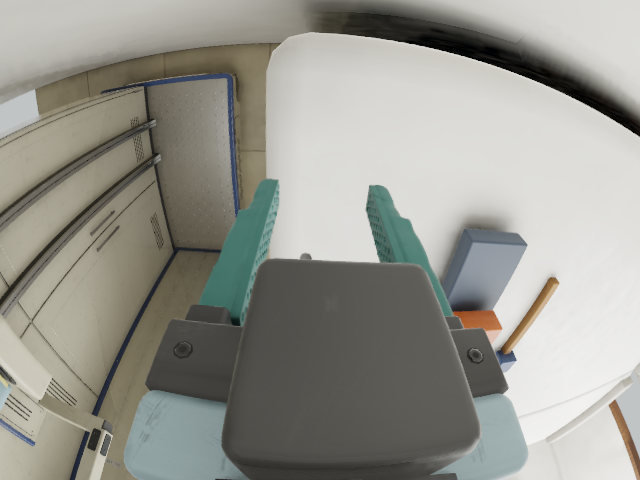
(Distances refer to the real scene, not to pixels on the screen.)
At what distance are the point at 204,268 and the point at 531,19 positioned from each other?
1.243 metres

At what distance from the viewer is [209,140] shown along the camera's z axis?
0.977 metres

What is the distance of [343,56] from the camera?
0.181 m

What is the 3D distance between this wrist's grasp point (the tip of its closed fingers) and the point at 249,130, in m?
1.078

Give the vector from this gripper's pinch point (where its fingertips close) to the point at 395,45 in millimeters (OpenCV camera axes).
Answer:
(56, -124, 18)

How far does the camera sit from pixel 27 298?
40.3cm

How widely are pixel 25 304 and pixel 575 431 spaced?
485.0 cm

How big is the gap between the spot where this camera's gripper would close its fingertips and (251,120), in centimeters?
106.8

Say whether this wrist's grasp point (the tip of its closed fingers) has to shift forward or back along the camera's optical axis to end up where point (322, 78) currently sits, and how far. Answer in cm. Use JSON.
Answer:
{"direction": "forward", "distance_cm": 2.1}

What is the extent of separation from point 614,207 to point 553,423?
1375 mm

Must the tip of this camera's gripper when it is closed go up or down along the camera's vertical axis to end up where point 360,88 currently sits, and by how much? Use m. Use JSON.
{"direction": "up", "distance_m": 0.084}

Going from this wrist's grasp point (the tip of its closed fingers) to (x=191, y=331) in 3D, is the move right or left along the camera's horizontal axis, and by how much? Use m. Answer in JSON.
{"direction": "left", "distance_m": 0.032}

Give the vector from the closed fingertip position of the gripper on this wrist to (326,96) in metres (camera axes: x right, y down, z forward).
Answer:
(0.003, -0.079, 0.029)

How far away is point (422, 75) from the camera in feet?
0.608

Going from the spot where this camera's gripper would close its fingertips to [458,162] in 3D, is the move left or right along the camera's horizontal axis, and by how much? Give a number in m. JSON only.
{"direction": "right", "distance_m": 0.116}

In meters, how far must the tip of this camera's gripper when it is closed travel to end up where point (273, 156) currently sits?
0.091

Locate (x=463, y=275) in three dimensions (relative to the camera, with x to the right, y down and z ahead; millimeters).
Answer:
(136, 34, 252)

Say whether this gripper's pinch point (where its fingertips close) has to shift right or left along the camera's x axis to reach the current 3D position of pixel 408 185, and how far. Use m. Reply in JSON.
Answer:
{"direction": "right", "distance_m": 0.073}

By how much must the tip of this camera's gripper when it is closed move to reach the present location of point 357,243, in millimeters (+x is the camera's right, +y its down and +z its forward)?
(33, 30, 104)

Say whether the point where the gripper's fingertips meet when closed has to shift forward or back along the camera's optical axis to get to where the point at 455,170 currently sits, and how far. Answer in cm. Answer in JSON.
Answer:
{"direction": "forward", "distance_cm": 6.0}
